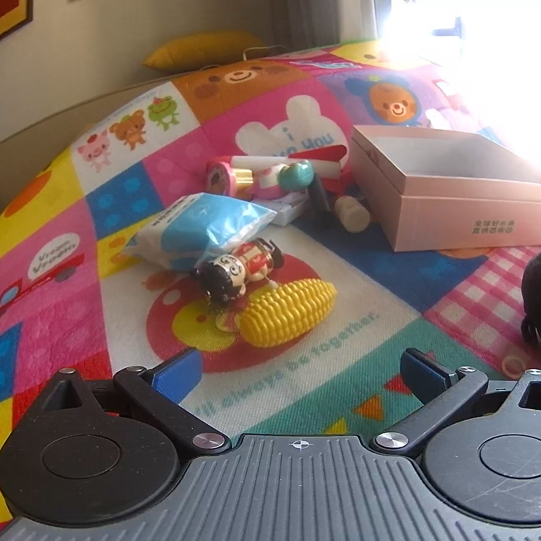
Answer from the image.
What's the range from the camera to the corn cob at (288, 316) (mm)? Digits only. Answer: 172
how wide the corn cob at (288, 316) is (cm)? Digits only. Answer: 3.0
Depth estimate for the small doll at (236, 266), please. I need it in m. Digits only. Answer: 0.211
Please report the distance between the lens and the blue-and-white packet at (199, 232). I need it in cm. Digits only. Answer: 21.7
